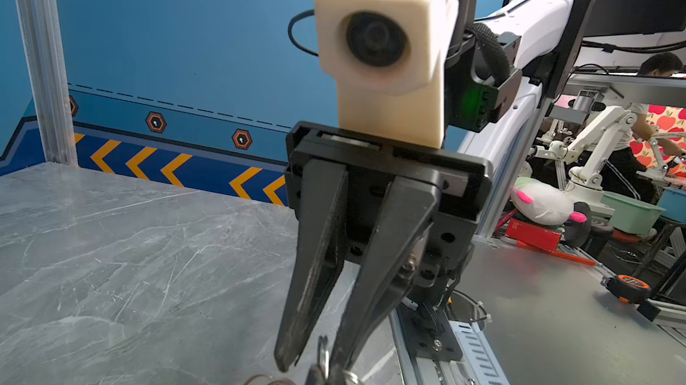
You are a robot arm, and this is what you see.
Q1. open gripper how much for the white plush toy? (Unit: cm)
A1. 8.4 cm

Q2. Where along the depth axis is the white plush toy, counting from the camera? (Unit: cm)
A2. 66.4 cm

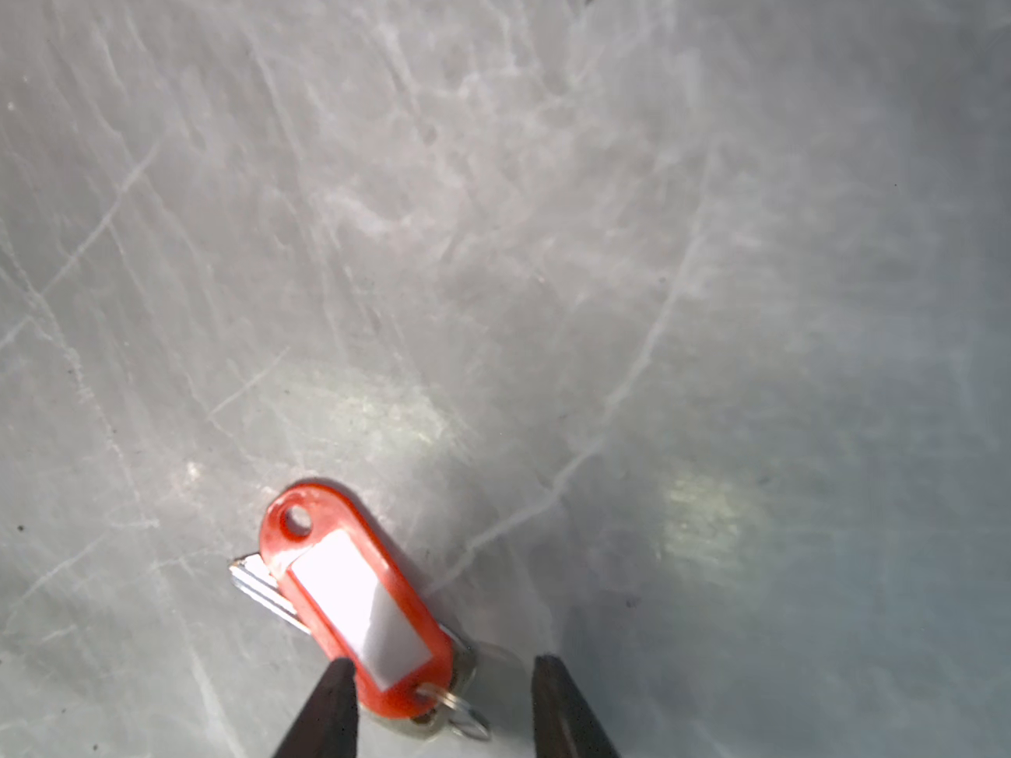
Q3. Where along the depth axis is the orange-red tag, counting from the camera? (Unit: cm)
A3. 10.4 cm

